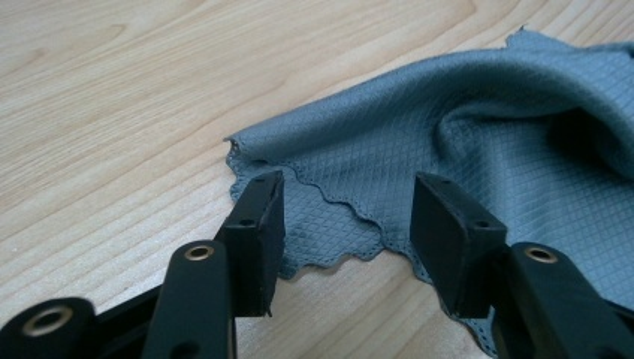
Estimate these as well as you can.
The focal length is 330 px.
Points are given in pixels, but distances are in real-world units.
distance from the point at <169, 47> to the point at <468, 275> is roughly 7.0 in
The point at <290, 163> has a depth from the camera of 4.6 in.
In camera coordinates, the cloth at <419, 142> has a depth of 4.7 in.
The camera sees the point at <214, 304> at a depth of 2.1 in.
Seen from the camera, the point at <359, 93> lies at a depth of 4.3 in.
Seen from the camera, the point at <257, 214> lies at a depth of 2.9 in.
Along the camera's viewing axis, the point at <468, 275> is 2.7 in out.
